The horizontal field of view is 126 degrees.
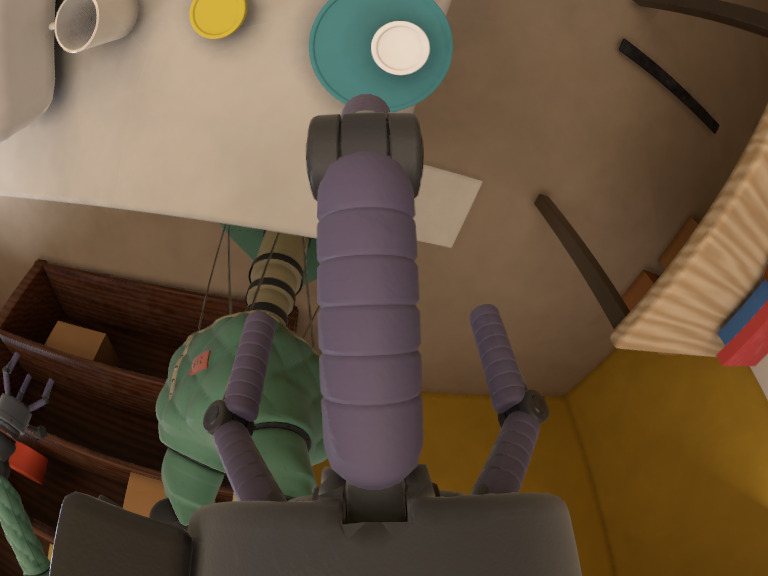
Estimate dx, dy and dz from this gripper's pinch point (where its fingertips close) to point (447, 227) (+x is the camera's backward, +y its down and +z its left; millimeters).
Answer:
(-1335, -251, -278)

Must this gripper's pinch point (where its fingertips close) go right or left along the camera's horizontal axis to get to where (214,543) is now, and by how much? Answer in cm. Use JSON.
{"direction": "left", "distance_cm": 1.9}

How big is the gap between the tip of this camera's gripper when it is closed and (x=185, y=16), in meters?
0.46

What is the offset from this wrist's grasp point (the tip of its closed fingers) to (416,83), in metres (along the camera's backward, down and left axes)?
(-0.228, -0.231, -0.043)

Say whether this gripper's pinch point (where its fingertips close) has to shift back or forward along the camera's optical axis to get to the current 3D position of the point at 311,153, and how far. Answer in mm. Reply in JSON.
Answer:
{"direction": "back", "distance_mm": 88}

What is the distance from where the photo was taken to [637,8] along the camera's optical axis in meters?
0.76

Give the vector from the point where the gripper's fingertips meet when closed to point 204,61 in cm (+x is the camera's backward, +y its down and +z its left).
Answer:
(-21.9, -29.1, 23.2)

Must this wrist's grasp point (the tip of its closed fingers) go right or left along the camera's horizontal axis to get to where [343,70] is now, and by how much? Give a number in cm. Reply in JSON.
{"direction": "left", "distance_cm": 4.1}

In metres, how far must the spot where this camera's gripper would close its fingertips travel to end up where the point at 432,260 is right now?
1.49

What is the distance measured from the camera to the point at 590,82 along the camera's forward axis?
1.01 m

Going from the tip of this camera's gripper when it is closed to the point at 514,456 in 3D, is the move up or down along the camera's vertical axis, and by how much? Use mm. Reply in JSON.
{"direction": "down", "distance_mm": 61}

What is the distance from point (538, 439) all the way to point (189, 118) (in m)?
2.83

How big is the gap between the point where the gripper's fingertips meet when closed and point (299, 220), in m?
0.44

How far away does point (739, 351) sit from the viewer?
74.0cm

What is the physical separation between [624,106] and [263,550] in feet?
5.36

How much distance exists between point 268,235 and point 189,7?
2.745 ft

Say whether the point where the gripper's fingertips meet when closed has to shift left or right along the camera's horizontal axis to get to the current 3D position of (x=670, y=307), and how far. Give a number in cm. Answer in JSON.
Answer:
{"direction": "right", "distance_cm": 79.1}

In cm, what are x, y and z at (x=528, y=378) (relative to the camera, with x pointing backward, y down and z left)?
(-244.3, 68.8, -109.9)

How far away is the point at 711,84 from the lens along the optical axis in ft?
2.97

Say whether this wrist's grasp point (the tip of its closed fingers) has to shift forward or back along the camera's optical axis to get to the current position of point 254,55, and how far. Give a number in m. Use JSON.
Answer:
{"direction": "forward", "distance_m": 0.225}
